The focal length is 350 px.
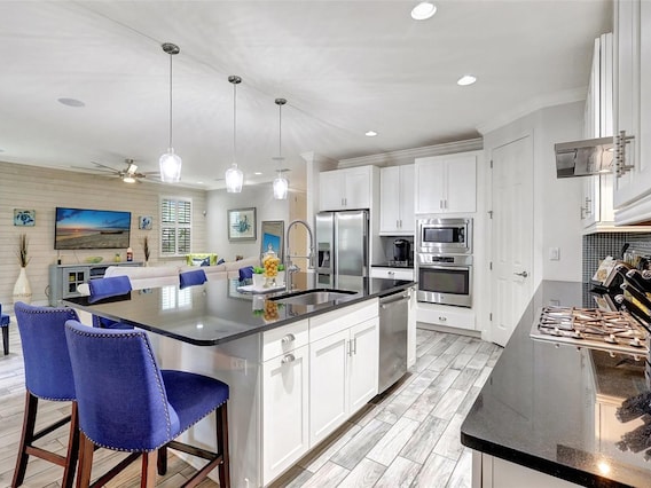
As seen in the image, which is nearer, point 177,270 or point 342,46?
point 342,46

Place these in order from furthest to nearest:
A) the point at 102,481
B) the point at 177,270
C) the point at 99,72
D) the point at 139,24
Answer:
the point at 177,270, the point at 99,72, the point at 139,24, the point at 102,481

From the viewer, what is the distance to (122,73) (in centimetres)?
282

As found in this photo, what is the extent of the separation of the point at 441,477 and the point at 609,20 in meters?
2.83

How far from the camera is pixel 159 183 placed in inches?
320

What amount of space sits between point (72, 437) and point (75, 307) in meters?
0.72

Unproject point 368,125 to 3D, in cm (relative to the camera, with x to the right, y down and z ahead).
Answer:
(50, -141, 421)

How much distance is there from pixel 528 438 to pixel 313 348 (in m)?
1.32

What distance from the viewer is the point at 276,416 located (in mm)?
1662

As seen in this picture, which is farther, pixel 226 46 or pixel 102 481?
pixel 226 46

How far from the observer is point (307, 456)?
2.02 meters

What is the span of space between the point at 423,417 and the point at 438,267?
2520mm

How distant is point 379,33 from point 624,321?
6.83 feet

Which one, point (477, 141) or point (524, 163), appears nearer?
point (524, 163)

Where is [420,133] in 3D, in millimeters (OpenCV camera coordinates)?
(1197, -1410, 4556)

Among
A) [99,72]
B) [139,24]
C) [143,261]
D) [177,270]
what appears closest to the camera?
[139,24]

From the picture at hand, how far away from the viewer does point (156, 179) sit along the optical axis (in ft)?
22.5

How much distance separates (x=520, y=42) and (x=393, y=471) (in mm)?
2842

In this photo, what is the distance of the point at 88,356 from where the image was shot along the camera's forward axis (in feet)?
3.89

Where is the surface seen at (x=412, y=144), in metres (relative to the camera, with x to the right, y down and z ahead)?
(1.23, -1.41, 5.09)

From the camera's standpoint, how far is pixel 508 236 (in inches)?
157

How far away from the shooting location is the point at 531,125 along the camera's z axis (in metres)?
3.64

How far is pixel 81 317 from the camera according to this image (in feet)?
8.87
